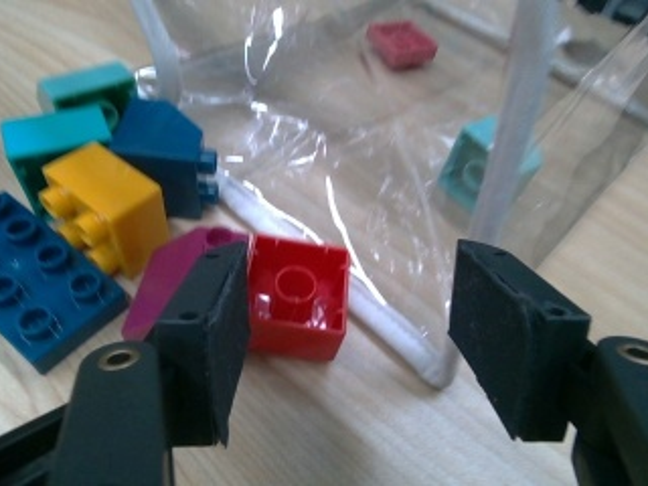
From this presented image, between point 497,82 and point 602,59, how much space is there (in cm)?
10.1

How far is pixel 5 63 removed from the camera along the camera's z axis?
0.210 metres

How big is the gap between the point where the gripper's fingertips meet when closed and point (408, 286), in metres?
0.061

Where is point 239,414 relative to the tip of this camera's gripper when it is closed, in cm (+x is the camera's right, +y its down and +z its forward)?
(-3.1, 4.4, 1.6)

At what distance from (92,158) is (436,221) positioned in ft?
0.440

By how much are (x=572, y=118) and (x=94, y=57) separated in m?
0.270

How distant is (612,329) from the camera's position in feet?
0.562

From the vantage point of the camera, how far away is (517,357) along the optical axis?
0.072 meters

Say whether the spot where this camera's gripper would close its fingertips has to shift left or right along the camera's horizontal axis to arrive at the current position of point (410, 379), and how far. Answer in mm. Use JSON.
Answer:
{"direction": "right", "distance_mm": 22}

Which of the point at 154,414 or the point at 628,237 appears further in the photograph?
the point at 628,237

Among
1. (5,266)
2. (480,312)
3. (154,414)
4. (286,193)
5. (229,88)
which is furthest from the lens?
(229,88)

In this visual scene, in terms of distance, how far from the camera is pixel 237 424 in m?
0.127

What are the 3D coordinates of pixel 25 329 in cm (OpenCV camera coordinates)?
(-8.5, 2.4, 12.2)

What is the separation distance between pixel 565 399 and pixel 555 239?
0.477 ft

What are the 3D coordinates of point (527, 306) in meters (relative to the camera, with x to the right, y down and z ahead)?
(0.033, 0.010, 0.071)

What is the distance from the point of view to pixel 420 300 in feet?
0.539

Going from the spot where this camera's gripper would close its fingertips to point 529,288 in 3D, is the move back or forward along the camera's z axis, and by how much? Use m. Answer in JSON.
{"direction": "back", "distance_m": 0.037}

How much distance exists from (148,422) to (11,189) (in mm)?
155

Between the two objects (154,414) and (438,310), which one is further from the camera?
(438,310)

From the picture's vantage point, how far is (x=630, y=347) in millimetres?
64

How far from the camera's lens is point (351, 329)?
6.00 inches

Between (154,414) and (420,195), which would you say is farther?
(420,195)

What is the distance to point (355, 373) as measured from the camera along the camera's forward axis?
0.143 metres

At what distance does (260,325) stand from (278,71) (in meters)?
0.162

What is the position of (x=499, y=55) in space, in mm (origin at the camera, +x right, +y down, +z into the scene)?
(118, -126, 298)

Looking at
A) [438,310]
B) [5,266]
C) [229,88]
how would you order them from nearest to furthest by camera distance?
[5,266], [438,310], [229,88]

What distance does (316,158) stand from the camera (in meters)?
0.203
